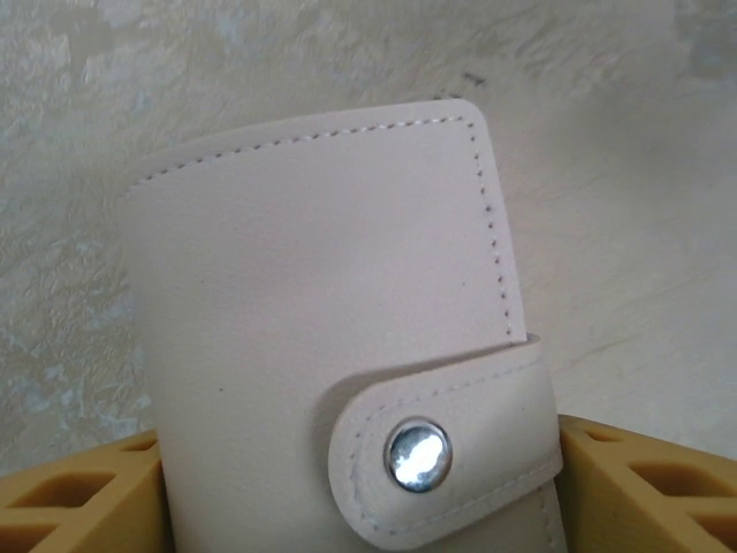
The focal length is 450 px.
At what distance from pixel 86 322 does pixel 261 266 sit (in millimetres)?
131

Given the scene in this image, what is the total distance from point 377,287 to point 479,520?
3.7cm

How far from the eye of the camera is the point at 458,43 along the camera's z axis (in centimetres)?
22.8

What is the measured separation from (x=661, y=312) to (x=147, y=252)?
0.213 m

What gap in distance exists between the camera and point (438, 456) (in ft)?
0.198

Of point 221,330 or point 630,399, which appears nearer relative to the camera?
point 221,330

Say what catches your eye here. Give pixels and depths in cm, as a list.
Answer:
- card holder (324, 312): 6.3 cm

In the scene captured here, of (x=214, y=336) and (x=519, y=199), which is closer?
(x=214, y=336)

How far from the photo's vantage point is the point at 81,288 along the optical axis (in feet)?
0.537

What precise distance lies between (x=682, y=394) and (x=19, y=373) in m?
0.257

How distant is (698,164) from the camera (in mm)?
229

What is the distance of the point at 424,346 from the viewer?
0.065m

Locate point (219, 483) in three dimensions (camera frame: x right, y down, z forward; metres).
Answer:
(-0.020, 0.030, 0.063)

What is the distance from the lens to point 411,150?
2.70 inches

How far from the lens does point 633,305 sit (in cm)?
19.8

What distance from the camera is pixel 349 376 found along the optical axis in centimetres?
6.2

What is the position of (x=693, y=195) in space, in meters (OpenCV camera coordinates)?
(0.165, -0.039, 0.223)

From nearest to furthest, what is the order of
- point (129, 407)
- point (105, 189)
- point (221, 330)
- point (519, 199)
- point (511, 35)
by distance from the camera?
point (221, 330) → point (129, 407) → point (105, 189) → point (519, 199) → point (511, 35)
